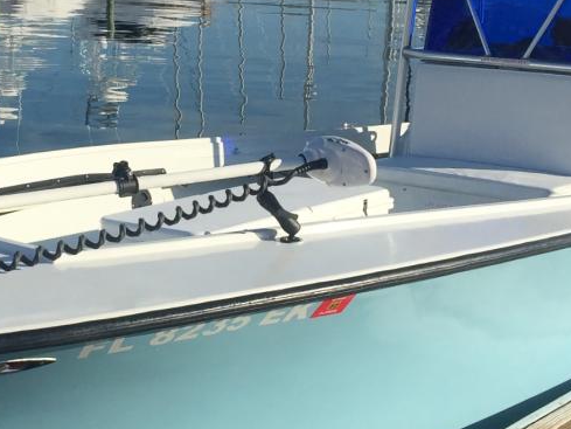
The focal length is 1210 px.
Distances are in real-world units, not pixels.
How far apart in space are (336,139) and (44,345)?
2002mm

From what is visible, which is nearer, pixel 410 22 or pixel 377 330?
pixel 377 330

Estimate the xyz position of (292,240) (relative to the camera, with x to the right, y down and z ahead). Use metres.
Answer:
(0.02, 0.09, 4.38)

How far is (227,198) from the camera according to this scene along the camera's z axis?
455 centimetres

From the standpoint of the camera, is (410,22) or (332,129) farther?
(332,129)

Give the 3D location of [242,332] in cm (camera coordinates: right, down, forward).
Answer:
(-14, 38, 388)

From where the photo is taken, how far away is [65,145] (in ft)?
37.1

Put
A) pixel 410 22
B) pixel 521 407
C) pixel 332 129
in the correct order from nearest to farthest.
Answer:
pixel 521 407 → pixel 410 22 → pixel 332 129

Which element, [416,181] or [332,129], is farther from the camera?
[332,129]

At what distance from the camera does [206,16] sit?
77.1 feet

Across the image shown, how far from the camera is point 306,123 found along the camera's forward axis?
12.8 metres

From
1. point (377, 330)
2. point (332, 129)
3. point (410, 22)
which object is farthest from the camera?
point (332, 129)

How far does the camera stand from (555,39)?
5938 mm

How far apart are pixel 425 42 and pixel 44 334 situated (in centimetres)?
339

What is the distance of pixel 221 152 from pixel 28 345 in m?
2.92

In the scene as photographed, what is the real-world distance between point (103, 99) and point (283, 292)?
1016 cm

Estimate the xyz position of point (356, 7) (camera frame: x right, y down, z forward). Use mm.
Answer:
(1538, -4503, 26343)

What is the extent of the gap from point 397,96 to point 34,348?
3.47 meters

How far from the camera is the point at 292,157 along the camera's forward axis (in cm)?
629

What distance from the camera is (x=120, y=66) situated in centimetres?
1646

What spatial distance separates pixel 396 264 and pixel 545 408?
3.14 ft

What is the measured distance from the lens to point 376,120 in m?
13.2

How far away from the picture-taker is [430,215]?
4.78 metres
